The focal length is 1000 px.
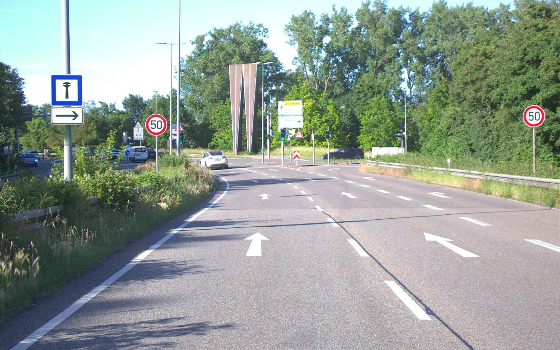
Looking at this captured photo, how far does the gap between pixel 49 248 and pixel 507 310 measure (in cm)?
580

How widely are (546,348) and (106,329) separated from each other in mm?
3793

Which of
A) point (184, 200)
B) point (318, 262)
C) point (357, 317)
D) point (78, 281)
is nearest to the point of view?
point (357, 317)

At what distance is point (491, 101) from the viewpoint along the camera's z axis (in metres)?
54.1

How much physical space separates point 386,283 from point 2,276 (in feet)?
15.0

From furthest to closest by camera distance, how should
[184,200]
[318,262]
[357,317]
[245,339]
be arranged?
[184,200], [318,262], [357,317], [245,339]

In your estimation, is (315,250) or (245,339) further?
(315,250)

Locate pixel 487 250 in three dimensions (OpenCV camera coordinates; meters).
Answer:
(3.52, 1.31, 16.76)

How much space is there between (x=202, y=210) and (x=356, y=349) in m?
20.7

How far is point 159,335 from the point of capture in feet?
28.4

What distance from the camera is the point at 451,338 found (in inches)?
338

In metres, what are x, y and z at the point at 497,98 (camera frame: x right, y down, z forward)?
(11.64, -3.86, 52.96)

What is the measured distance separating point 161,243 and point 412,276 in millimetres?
6071

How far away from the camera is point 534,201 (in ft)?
105

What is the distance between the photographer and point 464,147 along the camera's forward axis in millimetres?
58771

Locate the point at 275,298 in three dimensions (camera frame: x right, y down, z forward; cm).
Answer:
(-3, 138, 1093)

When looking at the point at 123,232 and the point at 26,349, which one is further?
the point at 123,232

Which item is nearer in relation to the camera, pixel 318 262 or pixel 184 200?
pixel 318 262

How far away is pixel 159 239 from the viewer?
18.4 m

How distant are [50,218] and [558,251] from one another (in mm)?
8260

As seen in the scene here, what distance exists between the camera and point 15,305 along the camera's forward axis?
9.79 m

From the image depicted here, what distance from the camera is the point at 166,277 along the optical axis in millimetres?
12760

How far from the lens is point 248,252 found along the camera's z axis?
53.0 feet
